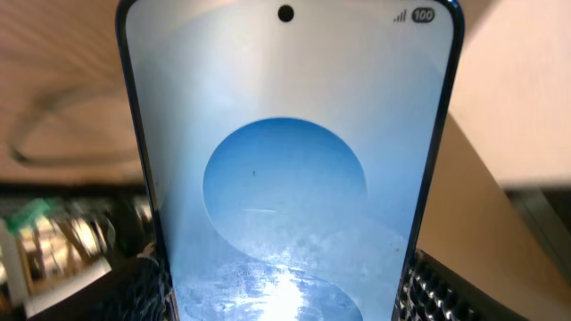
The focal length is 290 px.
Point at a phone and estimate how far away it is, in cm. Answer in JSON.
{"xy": [290, 90], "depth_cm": 6.8}
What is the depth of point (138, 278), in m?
0.08
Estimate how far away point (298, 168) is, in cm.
7.6
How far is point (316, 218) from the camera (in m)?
0.08
